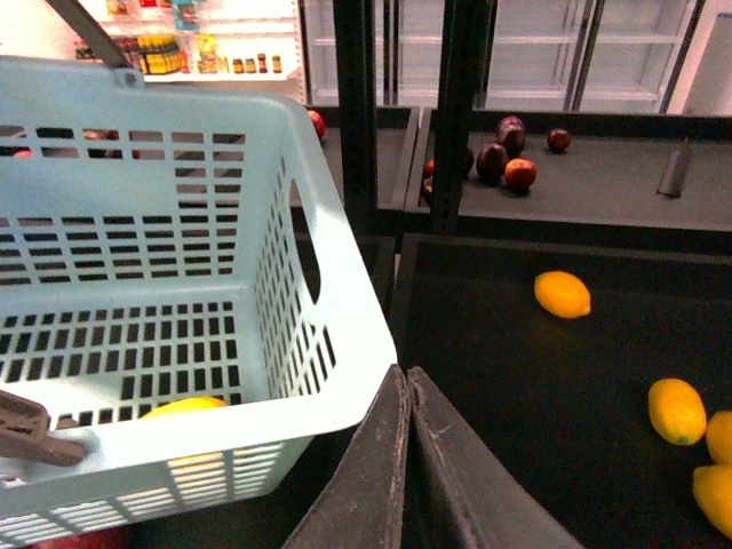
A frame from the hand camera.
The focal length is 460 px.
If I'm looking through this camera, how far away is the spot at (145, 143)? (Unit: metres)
about 0.354 metres
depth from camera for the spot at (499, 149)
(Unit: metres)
about 1.118 metres
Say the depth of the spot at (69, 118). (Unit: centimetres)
about 33.0 centimetres
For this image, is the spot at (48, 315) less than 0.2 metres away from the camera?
no
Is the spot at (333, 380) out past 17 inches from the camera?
no
